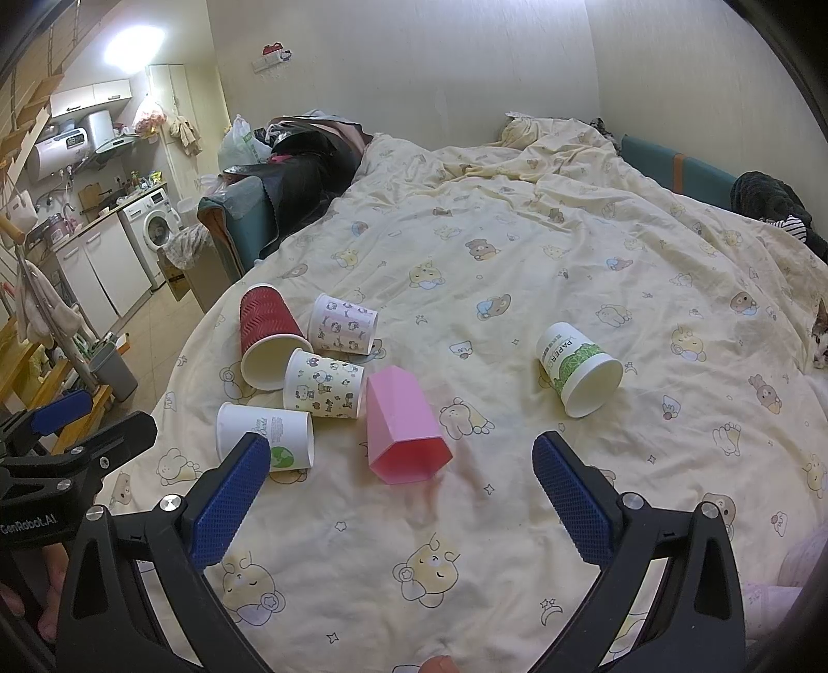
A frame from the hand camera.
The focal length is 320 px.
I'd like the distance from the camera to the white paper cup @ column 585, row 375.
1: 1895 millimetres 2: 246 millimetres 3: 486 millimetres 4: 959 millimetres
2
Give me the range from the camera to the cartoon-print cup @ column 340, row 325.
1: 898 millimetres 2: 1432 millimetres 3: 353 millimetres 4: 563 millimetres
3
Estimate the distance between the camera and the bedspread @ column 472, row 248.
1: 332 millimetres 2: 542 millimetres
2
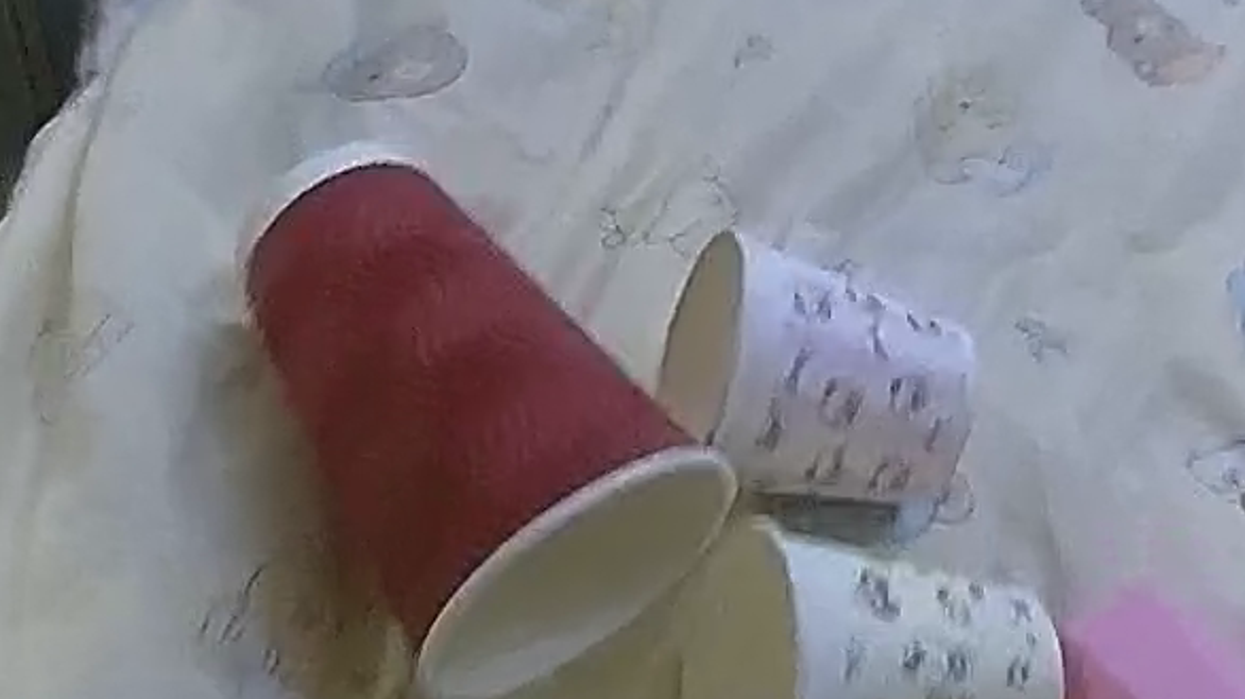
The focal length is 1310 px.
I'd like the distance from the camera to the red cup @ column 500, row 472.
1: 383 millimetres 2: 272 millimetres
2
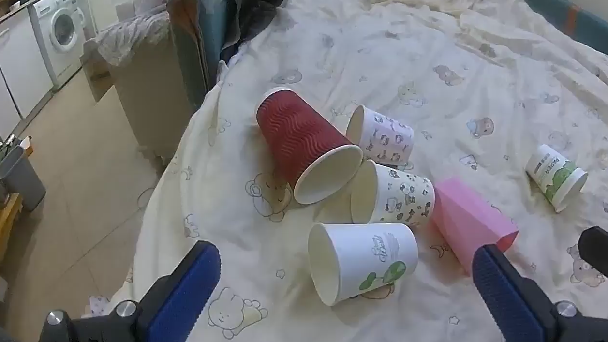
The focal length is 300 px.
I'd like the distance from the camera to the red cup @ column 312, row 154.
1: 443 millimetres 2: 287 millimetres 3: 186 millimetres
2
